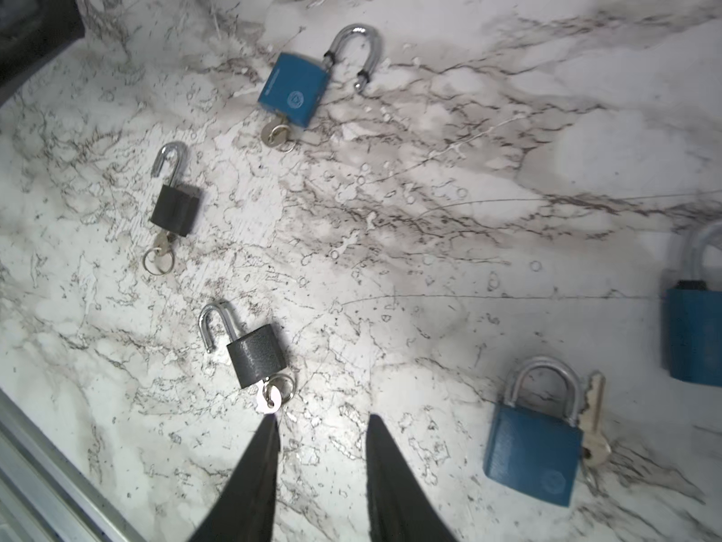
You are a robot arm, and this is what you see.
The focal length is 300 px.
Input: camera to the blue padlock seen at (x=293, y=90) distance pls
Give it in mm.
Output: Around 186 millimetres.
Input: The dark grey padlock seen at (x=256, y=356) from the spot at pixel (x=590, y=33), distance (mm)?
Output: I'd say 255 millimetres.
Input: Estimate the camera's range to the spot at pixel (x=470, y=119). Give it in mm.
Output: Looks like 184 millimetres.
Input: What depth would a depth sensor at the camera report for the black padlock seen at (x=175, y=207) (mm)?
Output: Estimated at 198 millimetres.
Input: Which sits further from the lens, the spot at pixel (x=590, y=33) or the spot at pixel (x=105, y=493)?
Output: That would be the spot at pixel (x=105, y=493).
